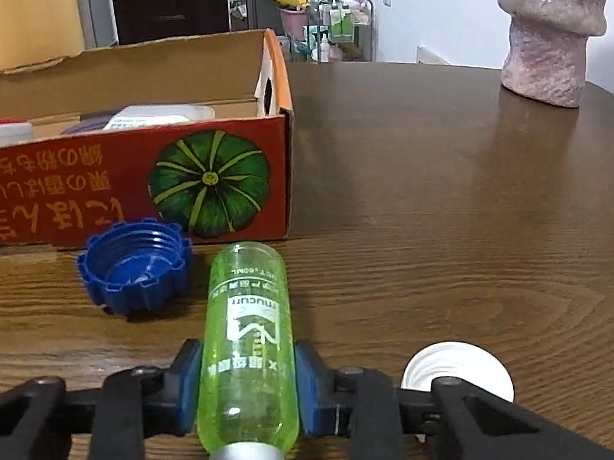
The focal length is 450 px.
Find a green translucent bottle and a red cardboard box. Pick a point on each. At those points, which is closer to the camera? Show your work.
Green translucent bottle: pixel (248, 346), depth ≈ 12.6 cm
Red cardboard box: pixel (53, 206), depth ≈ 22.0 cm
Depths: 12.6 < 22.0
Closer to the camera: green translucent bottle
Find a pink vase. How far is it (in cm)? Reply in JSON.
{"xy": [551, 0], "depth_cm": 33.7}
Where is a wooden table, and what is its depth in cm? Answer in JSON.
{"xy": [490, 243], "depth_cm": 22.4}
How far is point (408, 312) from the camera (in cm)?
18.9
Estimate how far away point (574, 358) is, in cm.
15.5
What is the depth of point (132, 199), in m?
0.22
